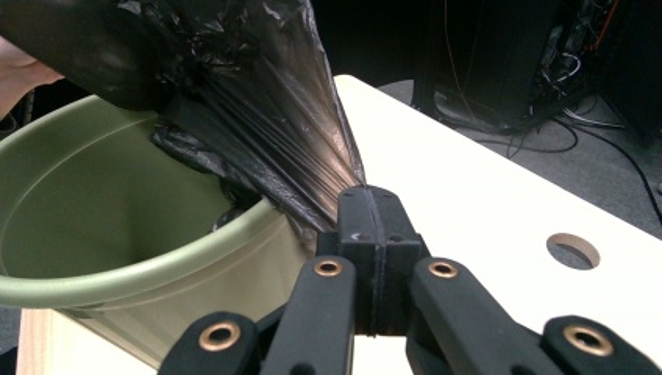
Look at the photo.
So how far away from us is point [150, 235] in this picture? 31.4 centimetres
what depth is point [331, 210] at 14.8 centimetres
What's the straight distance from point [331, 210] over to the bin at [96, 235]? 23.2 centimetres
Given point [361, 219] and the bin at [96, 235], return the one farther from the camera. the bin at [96, 235]
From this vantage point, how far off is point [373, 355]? 29.5 centimetres
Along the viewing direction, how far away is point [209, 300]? 17.0 centimetres
